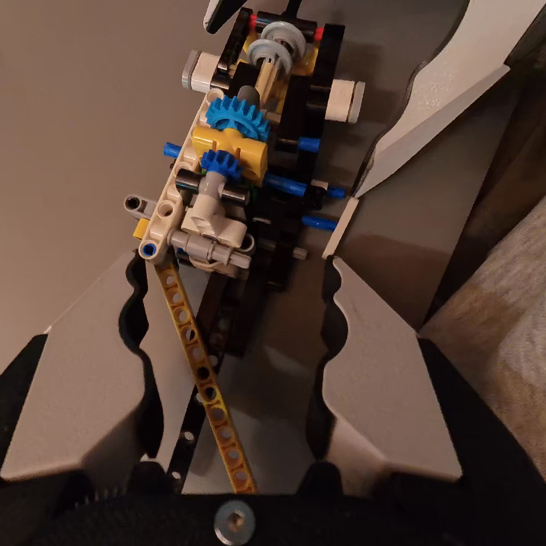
What's the depth of the yellow beam at [208, 380] in this frame?
a. 21.2 centimetres b. 35.5 centimetres c. 12.7 centimetres

c.

Which of these two is further from the camera: the spot at pixel [521, 352], the spot at pixel [390, 144]?
a. the spot at pixel [390, 144] b. the spot at pixel [521, 352]

a.

which one closer to camera, the spot at pixel [358, 182] or the spot at pixel [264, 49]?
a. the spot at pixel [358, 182] b. the spot at pixel [264, 49]

b.

